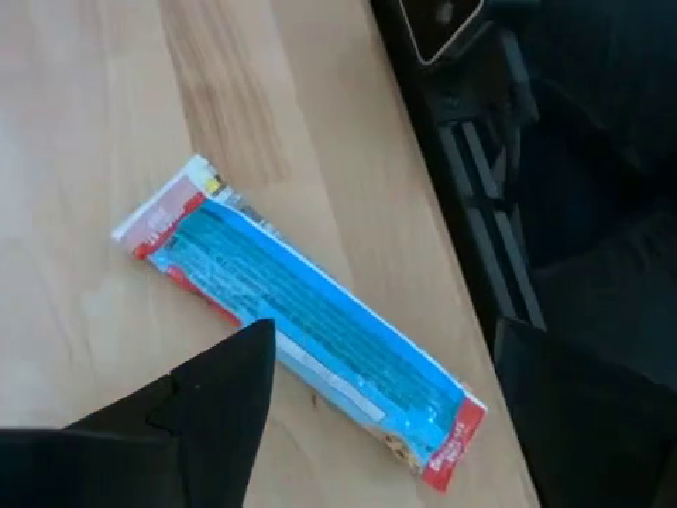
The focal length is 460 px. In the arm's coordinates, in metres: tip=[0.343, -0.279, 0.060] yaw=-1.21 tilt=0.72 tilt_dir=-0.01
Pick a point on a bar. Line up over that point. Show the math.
Bar: at (296, 336)
Where the gripper would land: (318, 358)
Error right in the picture ~ -0.007 m
Error up in the picture ~ 0.007 m
Picture right, in the arm's axes = (cos(yaw), sin(yaw)) = (cos(-1.21), sin(-1.21)) = (0.353, -0.936)
Picture up, in the arm's axes = (-sin(yaw), cos(yaw)) = (0.936, 0.353)
Move = error right * picture right + error up * picture up = -0.007 * (0.353, -0.936) + 0.007 * (0.936, 0.353) = (0.004, 0.009) m
New position = tip + move = (0.343, -0.279) + (0.004, 0.009) = (0.347, -0.270) m
Distance to move = sqrt(0.004**2 + 0.009**2) = 0.010 m
Already lined up (within 0.02 m)? 0.010 < 0.02, so yes
